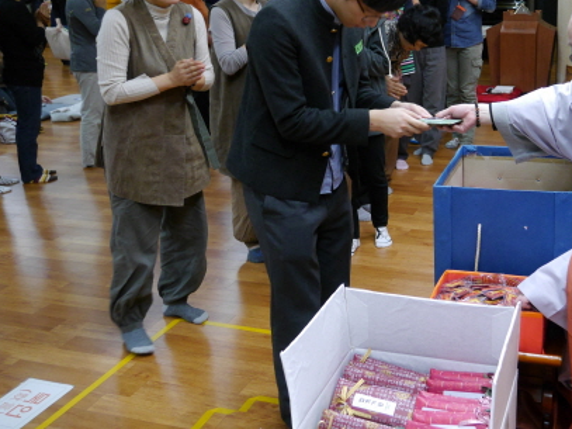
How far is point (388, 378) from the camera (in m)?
1.653
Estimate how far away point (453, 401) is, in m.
1.555
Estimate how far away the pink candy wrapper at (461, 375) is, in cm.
164.1
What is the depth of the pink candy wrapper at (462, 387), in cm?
161.2
